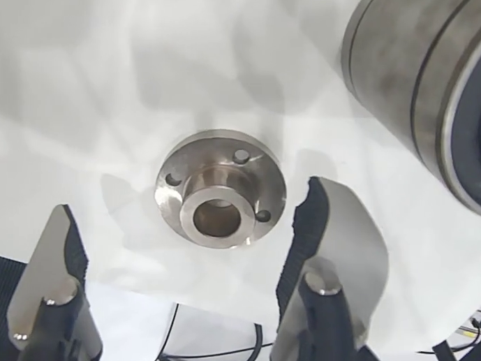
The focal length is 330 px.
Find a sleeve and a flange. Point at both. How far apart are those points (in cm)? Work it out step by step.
Sleeve: pixel (461, 59), depth ≈ 5.0 cm
Flange: pixel (218, 190), depth ≈ 12.4 cm
Offset in the image plane ≈ 3.9 cm
Depth offset = 12.4 - 5.0 = 7.4 cm
Distance = √(offset in the image plane² + depth offset²) = √(3.9² + 7.4²) = 8.4 cm
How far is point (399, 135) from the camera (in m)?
0.08
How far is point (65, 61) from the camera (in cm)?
12.6
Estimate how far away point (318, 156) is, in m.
0.13
